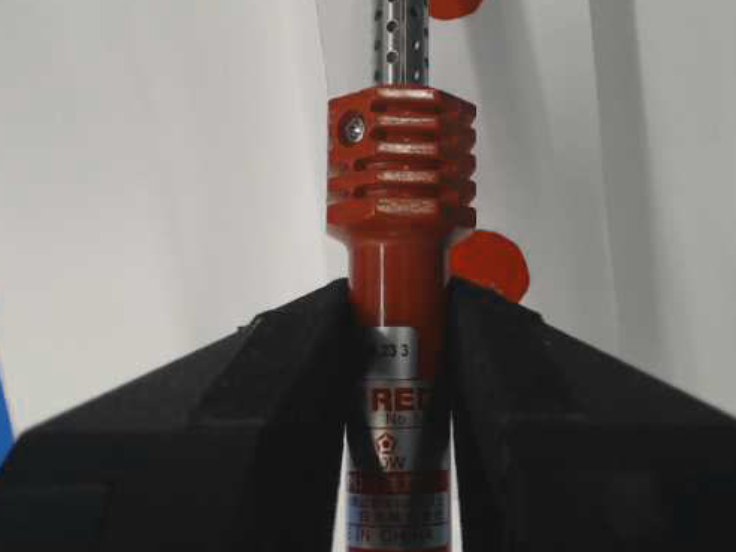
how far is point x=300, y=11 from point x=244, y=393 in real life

About 0.139 m.

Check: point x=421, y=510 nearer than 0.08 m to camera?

No.

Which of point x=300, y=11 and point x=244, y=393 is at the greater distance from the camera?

Point x=300, y=11.

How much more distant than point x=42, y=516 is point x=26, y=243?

About 0.155 m.

